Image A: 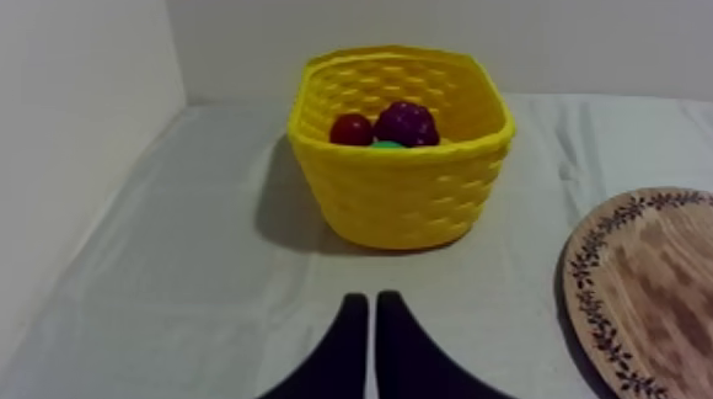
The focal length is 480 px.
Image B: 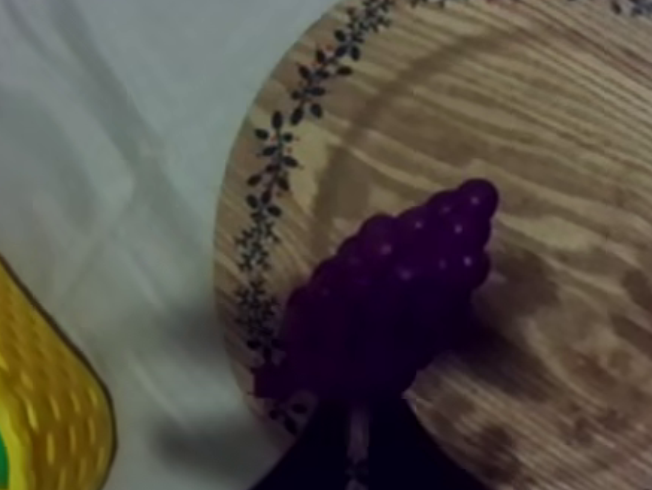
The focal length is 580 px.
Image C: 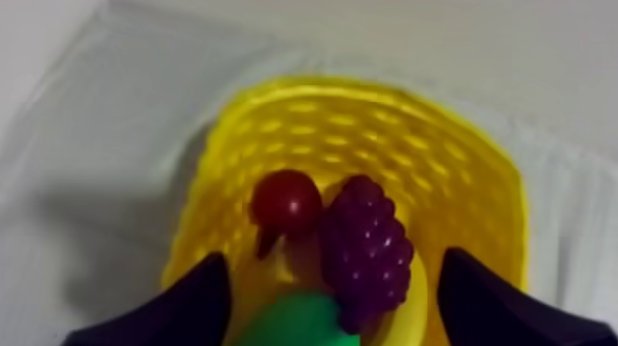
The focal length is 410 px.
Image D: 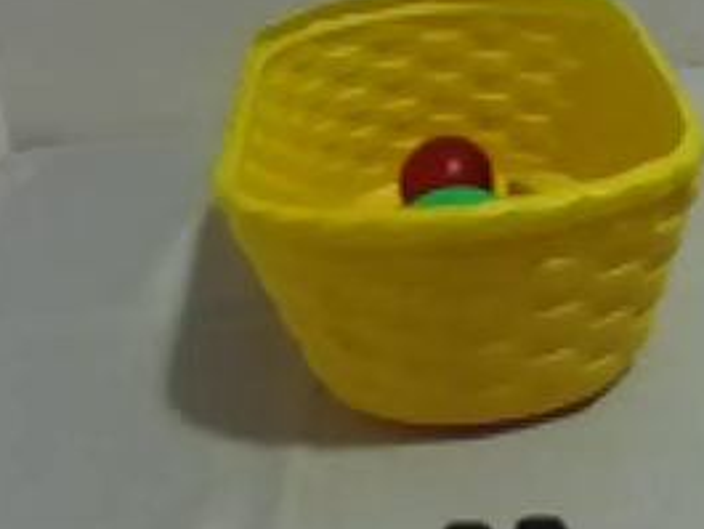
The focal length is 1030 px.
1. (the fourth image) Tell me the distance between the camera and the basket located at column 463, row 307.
Approx. 37.6 centimeters.
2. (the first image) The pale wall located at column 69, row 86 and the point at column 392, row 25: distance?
Approx. 45.0 centimeters.
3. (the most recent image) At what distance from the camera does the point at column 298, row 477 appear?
Approx. 41.2 centimeters.
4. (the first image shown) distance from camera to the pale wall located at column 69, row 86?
Approx. 45.3 centimeters.
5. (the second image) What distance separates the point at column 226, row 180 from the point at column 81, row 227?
Approx. 11.3 centimeters.
